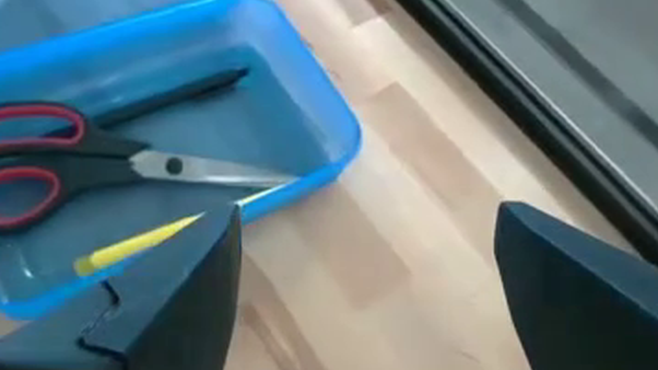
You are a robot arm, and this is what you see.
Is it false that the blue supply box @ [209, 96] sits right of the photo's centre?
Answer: yes
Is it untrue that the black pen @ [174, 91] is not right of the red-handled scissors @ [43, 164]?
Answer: yes
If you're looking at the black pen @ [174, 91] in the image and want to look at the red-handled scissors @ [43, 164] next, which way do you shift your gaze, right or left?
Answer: left
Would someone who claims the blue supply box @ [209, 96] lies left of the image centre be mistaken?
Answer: no
